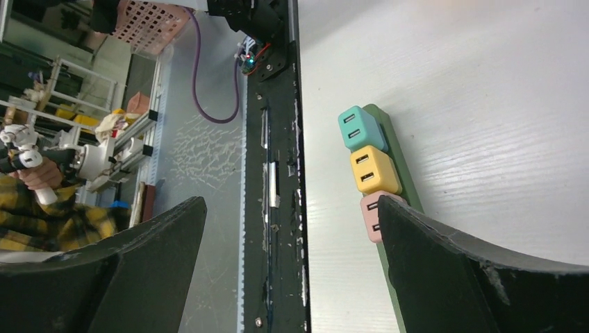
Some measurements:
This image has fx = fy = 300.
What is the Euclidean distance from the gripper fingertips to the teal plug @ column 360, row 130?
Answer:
15.1 cm
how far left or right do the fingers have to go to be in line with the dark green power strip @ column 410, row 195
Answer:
right by 11.3 cm
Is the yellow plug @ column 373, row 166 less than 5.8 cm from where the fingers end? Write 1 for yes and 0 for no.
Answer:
0
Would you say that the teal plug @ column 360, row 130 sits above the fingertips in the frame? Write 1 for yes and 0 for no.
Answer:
1
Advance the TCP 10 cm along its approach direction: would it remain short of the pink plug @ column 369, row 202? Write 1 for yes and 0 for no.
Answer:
0
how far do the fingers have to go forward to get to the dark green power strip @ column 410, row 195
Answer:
7.7 cm
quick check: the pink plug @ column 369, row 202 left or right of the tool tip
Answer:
right
